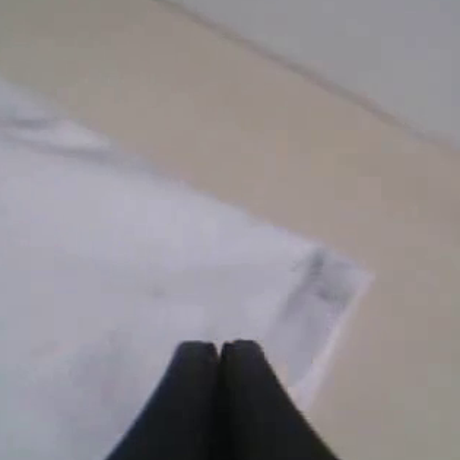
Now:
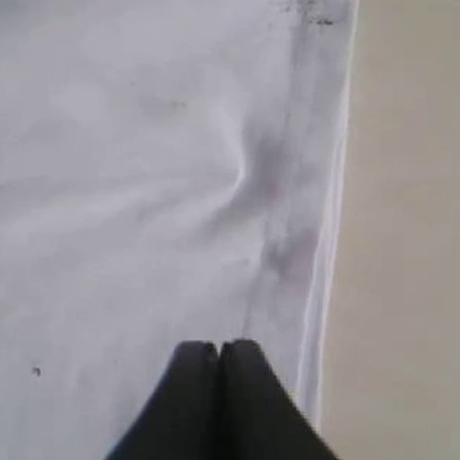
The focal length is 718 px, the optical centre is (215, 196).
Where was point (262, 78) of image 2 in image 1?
hidden
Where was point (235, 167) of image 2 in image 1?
out of view
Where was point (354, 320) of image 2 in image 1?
out of view
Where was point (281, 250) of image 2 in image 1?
out of view
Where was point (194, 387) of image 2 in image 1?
on the gripper
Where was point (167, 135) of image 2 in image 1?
out of view
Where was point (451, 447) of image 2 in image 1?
out of view
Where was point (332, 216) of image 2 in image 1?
out of view
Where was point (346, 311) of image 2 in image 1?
out of view
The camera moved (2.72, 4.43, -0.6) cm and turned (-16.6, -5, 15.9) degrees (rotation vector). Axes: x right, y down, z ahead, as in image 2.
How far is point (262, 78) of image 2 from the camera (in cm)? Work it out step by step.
Match in image 1: hidden, so can't triangulate
Estimated depth ≈ 27.4 cm
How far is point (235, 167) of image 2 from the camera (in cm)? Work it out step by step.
Match in image 1: out of view, so can't triangulate
Estimated depth ≈ 26.8 cm
